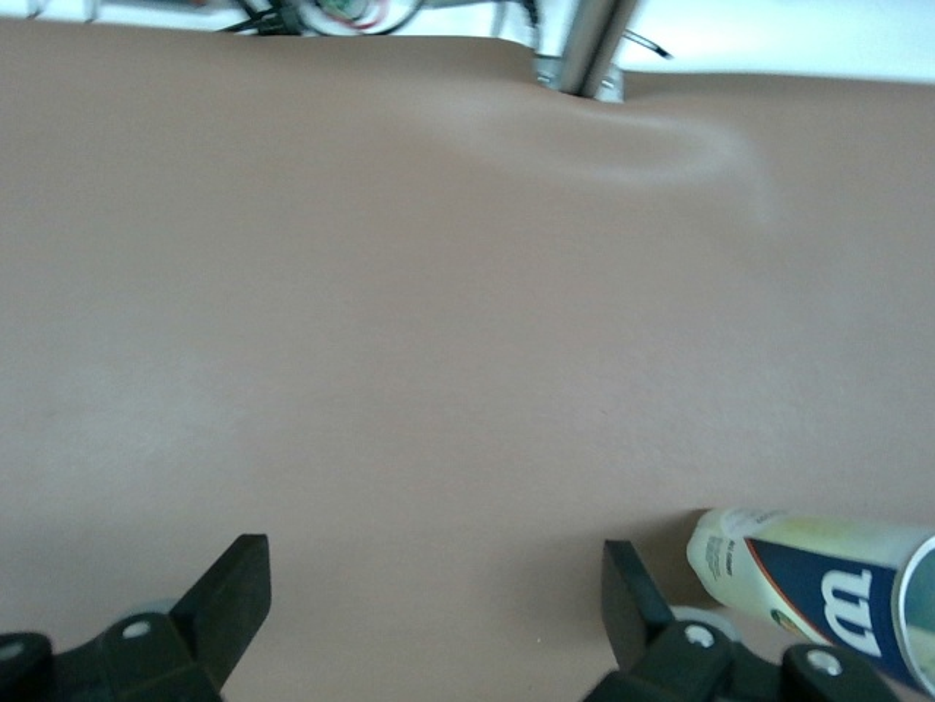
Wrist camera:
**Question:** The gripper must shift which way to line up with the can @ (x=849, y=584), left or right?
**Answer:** Right

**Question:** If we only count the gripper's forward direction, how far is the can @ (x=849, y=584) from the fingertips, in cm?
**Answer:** 9.9 cm

